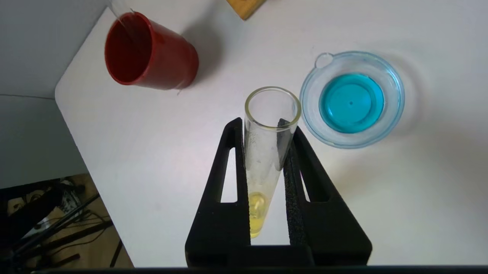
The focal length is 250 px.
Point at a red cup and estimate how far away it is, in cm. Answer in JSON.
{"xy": [151, 58], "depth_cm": 26.1}
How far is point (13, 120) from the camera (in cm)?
51.9
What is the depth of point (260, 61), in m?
0.306
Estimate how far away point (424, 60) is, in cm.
23.1
